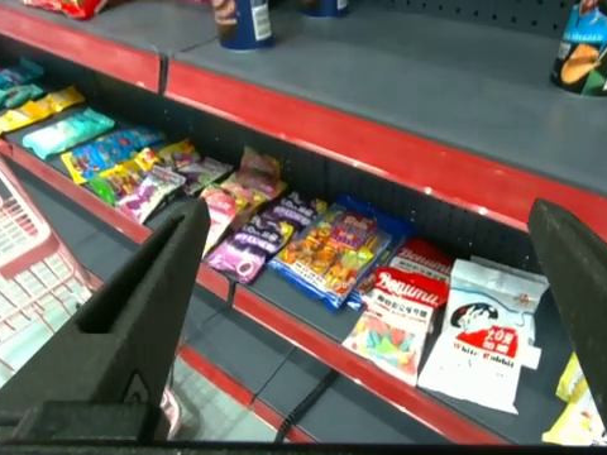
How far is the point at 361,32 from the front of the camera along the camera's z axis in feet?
1.70

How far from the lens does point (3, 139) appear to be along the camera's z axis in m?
1.21

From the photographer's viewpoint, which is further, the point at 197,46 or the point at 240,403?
the point at 240,403

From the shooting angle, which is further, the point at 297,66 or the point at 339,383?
the point at 339,383

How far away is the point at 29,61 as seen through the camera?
4.848 ft

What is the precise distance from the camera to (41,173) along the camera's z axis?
1.12 m

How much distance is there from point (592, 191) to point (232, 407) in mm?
1053

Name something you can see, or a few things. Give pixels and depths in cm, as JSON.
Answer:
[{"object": "snack-stocked shelf", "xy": [439, 139], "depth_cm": 32.0}]

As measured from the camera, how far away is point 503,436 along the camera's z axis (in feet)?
1.79

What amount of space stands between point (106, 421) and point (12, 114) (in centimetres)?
150.5

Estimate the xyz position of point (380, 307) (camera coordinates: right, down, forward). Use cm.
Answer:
(12.4, 12.9, 66.2)

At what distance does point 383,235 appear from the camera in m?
0.78

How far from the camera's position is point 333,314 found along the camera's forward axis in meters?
0.70

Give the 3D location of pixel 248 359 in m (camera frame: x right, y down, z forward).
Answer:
(-0.139, 0.341, 1.092)

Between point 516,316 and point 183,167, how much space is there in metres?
0.79

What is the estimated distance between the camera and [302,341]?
703 millimetres

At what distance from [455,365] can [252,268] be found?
0.38 metres

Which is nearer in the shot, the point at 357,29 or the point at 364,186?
the point at 357,29
